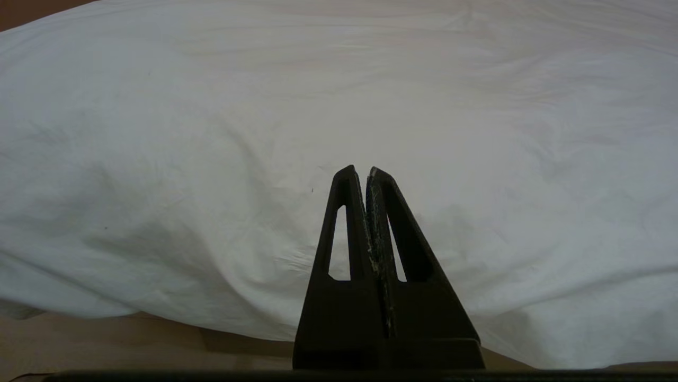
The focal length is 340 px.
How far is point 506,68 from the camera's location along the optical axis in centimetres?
47.1

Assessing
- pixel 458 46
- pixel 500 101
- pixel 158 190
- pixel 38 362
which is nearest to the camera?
pixel 158 190

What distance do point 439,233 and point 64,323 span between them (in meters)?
0.936

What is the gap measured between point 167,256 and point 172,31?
294mm

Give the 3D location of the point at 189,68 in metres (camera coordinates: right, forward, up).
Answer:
(-0.172, 0.387, 0.143)

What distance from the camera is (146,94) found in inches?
14.11

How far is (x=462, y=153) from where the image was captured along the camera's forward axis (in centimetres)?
35.0

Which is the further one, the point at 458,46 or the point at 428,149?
the point at 458,46

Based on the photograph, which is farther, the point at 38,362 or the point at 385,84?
the point at 38,362

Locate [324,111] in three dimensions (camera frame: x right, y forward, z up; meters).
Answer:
(-0.018, 0.372, 0.090)

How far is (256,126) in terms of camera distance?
0.352 m

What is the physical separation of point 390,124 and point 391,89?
0.064m

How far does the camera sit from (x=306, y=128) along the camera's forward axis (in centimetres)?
35.8

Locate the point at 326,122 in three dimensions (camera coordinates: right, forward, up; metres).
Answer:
(-0.016, 0.364, 0.076)

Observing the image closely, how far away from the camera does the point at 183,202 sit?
0.330 m

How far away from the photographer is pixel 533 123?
0.374 m

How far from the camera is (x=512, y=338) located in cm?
37.0

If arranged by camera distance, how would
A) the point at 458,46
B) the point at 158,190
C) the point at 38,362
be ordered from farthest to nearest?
1. the point at 38,362
2. the point at 458,46
3. the point at 158,190

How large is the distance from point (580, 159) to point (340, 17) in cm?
43.9

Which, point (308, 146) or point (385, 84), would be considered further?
point (385, 84)

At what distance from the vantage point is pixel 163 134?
34.0 cm

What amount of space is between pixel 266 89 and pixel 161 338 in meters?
0.692

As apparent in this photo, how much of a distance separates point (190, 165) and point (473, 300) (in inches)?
12.21
